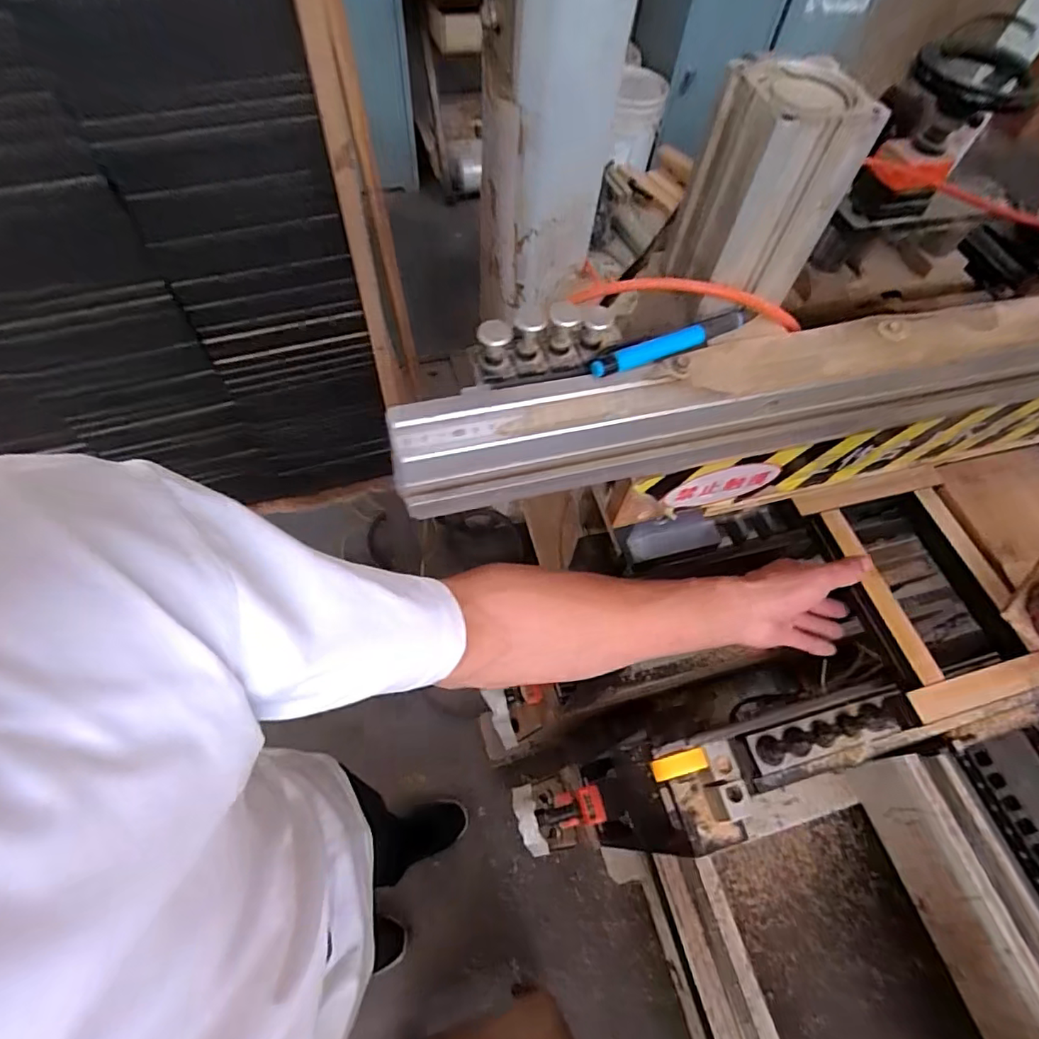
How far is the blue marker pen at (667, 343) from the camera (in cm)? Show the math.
Opposite edges: (588, 370), (749, 318)
Real size parallel to the image plane ≈ 10.7 cm
Size in pixels = √((749 - 588)² + (370 - 318)²) = 169 px
Focal length ≈ 550 px
Distance = focal length · real size / size in pixels = 550 · 10.7 / 169 = 34.8 cm
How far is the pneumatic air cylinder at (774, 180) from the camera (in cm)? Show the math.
Opposite edges: (820, 57), (739, 289)
Real size parallel to the image plane ≈ 14.4 cm
Size in pixels = √((820 - 739)² + (289 - 57)²) = 246 px
Distance = focal length · real size / size in pixels = 550 · 14.4 / 246 = 32.2 cm
